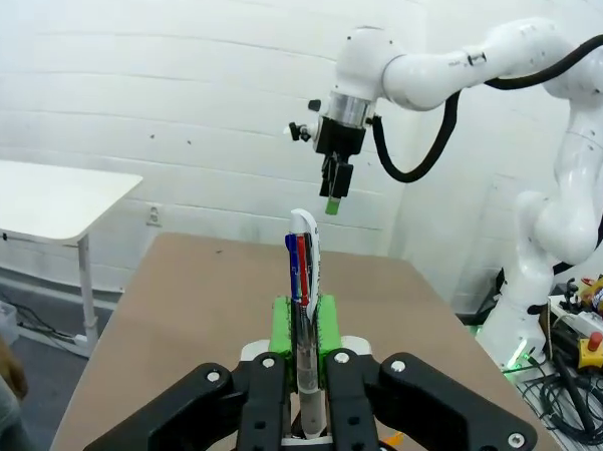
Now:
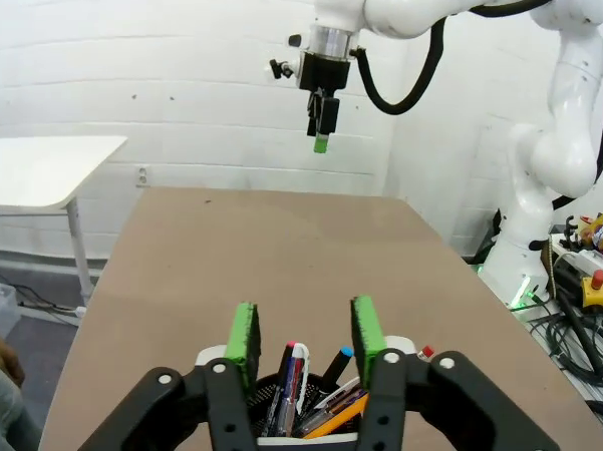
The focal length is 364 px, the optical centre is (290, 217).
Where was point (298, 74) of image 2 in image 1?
[315, 138]
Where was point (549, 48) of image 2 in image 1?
[559, 109]
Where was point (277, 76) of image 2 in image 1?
[295, 139]
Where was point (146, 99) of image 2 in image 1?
[164, 140]
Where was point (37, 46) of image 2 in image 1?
[61, 73]
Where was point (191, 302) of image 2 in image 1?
[200, 350]
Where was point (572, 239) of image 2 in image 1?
[572, 300]
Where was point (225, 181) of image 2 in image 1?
[234, 228]
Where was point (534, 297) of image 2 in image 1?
[530, 358]
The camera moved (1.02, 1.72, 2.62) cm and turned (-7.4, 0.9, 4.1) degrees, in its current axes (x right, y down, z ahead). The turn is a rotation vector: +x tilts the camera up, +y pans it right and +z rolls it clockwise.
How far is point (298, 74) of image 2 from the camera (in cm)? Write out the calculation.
Same point in image 1: (315, 138)
Lens distortion: too large to triangulate
Depth by eye ≈ 58.6 cm
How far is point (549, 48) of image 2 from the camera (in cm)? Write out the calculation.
Same point in image 1: (559, 109)
Lens distortion: too large to triangulate
Depth by eye ≈ 160.4 cm
